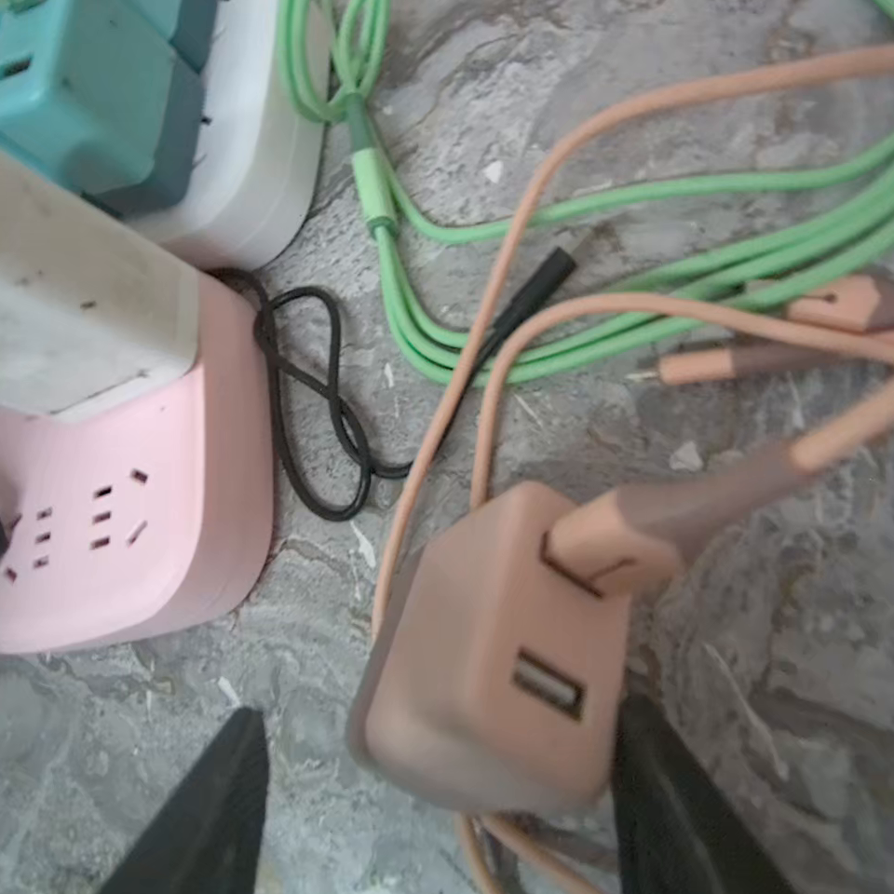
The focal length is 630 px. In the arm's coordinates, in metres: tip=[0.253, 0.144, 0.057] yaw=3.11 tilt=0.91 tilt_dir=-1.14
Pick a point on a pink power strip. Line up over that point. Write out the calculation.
Pink power strip: at (135, 499)
Going straight down, the gripper lands at: (416, 736)
Gap right in the image ~ -0.090 m
Gap up in the image ~ 0.041 m
Image right, in the arm's axes = (cos(yaw), sin(yaw)) = (cos(3.11), sin(3.11)) = (-1.000, 0.032)
Image up, in the arm's axes = (-sin(yaw), cos(yaw)) = (-0.032, -1.000)
Move = gap right * image right + gap up * image up = -0.090 * (-1.000, 0.032) + 0.041 * (-0.032, -1.000) = (0.089, -0.044) m
Goal = tip + move = (0.253, 0.144) + (0.089, -0.044) = (0.342, 0.100) m
Distance to move = sqrt(0.089**2 + (-0.044)**2) = 0.099 m
Lined up to begin with (within 0.02 m)? 0.099 >= 0.02, so no
